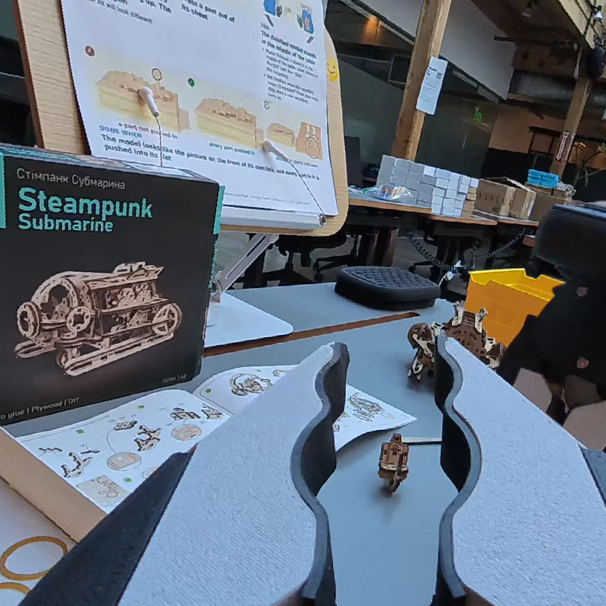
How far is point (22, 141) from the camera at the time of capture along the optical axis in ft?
4.221

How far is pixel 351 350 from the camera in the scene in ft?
2.128

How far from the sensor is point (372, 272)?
35.60 inches

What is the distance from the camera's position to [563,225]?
0.220 meters

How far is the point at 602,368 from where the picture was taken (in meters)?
0.257

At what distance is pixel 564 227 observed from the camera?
0.720ft

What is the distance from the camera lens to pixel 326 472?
10.6 centimetres

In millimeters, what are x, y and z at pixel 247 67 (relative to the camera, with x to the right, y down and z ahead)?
(-40, -212, 573)

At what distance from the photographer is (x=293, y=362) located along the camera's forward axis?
57.7cm

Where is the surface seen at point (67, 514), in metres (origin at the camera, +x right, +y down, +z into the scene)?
(-0.117, 0.113, 0.287)

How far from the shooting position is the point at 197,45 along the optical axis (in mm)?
536
